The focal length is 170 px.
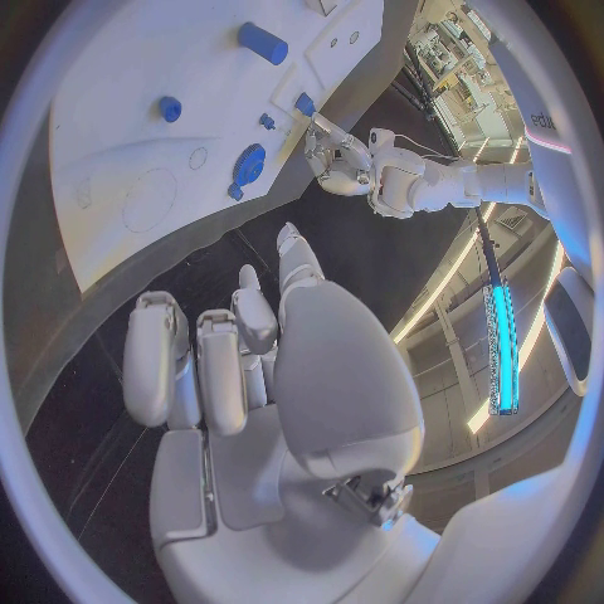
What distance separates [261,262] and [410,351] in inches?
105.62

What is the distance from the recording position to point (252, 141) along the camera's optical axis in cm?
20.1

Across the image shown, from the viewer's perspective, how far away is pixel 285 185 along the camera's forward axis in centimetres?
46.6

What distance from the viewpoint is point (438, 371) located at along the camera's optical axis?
1.882m

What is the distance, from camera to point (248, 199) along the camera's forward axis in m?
0.340

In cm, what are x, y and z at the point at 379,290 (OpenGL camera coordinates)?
(56.2, 5.8, -106.8)

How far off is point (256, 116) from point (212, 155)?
2.72 inches

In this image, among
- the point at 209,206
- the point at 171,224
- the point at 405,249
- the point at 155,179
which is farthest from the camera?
the point at 405,249

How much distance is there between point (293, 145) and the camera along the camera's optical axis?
1.015ft

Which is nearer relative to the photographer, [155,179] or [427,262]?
[155,179]

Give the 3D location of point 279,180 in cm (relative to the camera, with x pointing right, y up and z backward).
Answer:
(-4.2, 25.4, -40.6)

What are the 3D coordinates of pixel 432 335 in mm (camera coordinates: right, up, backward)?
(2077, -423, -2086)

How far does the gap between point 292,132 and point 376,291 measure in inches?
39.41

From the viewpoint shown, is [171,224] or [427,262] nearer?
[171,224]

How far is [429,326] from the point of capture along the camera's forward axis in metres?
2.153

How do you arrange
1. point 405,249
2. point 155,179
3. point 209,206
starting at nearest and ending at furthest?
point 155,179
point 209,206
point 405,249

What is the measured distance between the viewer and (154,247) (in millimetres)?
176

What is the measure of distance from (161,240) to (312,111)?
276mm

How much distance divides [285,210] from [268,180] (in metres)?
0.591

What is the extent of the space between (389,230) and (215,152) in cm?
99.5

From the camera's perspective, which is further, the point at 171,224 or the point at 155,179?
the point at 171,224

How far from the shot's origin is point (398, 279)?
101.9 centimetres

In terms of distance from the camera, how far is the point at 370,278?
103.5 cm
